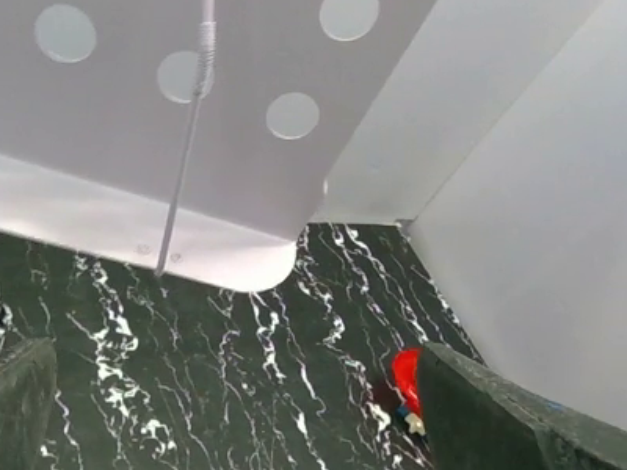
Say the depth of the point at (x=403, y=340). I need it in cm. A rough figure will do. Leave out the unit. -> 95
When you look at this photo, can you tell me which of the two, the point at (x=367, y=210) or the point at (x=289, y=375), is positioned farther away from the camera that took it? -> point at (x=367, y=210)
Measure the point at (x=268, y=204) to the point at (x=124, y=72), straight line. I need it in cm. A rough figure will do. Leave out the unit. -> 8
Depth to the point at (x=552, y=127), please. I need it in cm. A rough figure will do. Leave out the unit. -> 98
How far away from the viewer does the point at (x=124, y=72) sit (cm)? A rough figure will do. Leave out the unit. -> 22
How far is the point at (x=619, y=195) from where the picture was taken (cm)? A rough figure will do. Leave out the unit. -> 89
